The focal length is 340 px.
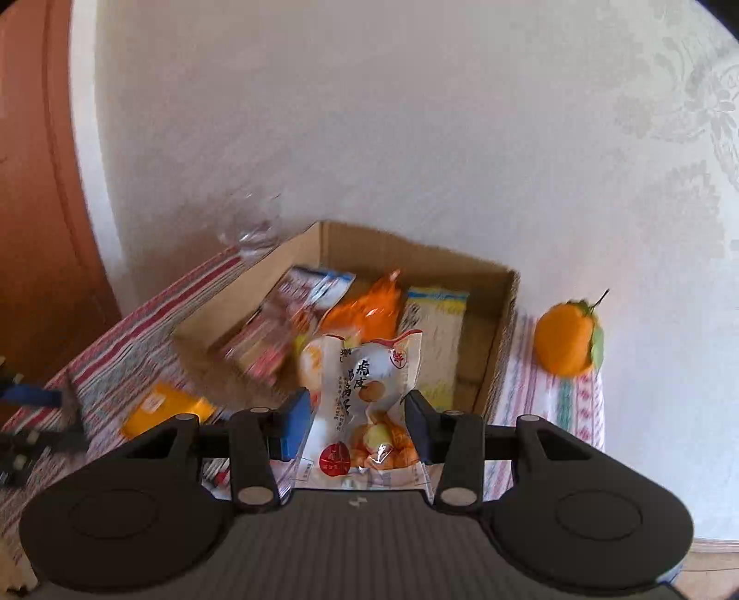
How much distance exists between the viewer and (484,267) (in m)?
0.36

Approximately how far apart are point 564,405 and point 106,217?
106.6 centimetres

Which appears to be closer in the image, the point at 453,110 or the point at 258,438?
the point at 258,438

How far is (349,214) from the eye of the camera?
45.4 centimetres

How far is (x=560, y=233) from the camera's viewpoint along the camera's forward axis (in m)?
0.34

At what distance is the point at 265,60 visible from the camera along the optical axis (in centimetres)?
36.6

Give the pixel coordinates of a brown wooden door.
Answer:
(41,184)

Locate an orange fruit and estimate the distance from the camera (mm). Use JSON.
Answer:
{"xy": [566, 344], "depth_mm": 306}

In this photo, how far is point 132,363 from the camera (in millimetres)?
315

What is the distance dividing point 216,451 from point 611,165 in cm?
41.0

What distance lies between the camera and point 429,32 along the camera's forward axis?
27.3cm

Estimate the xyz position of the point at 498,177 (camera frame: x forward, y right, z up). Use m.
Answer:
(0.339, 0.157, 0.155)

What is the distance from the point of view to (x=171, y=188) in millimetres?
587

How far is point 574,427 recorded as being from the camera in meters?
0.28

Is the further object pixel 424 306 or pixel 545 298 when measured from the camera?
pixel 545 298

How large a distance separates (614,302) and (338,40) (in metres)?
0.47

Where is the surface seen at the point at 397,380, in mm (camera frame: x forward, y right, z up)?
(141, 17, -27)

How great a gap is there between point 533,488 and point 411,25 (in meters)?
0.42

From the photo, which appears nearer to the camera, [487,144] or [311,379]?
[311,379]
